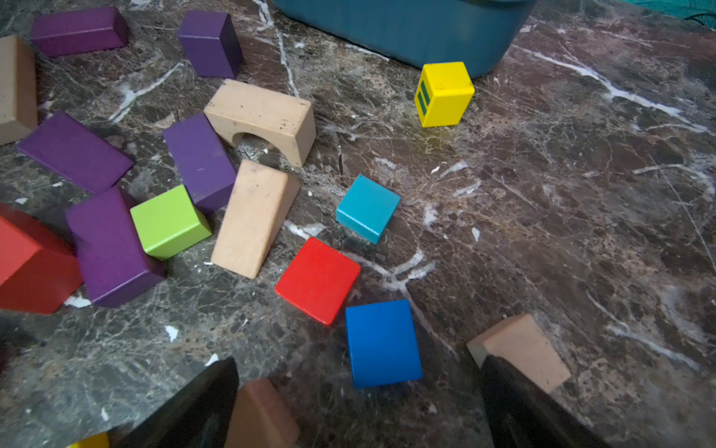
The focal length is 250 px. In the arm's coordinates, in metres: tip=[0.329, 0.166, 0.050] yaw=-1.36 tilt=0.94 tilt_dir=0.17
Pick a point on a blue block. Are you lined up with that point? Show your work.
Blue block: at (381, 344)
Where the gripper would land if lowered straight down: (355, 373)
Error right in the picture ≈ 0.010 m
Error up in the picture ≈ 0.010 m
Picture right, in the arm's axes = (cos(yaw), sin(yaw)) = (cos(-1.36), sin(-1.36)) = (0.209, -0.978)
Picture up, in the arm's axes = (-sin(yaw), cos(yaw)) = (0.978, 0.209)
Move = error right × picture right + error up × picture up = 0.010 × (0.209, -0.978) + 0.010 × (0.978, 0.209) = (0.012, -0.008) m
Goal = tip + move = (0.329, 0.166) + (0.012, -0.008) = (0.341, 0.158) m
Distance to move = √(0.012² + (-0.008)²) = 0.014 m
Lined up (within 0.02 m)? 0.014 < 0.02, so yes
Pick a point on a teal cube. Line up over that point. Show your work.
Teal cube: at (368, 208)
Where the gripper would land if lowered straight down: (355, 373)
Error right in the picture ≈ 0.007 m
Error up in the picture ≈ 0.080 m
Picture right, in the arm's axes = (cos(yaw), sin(yaw)) = (cos(-1.36), sin(-1.36)) = (0.209, -0.978)
Picture up, in the arm's axes = (-sin(yaw), cos(yaw)) = (0.978, 0.209)
Move = error right × picture right + error up × picture up = 0.007 × (0.209, -0.978) + 0.080 × (0.978, 0.209) = (0.080, 0.010) m
Goal = tip + move = (0.329, 0.166) + (0.080, 0.010) = (0.409, 0.176) m
Distance to move = √(0.080² + 0.010²) = 0.081 m
Lined up before moving (within 0.02 m)? 0.081 ≥ 0.02, so no
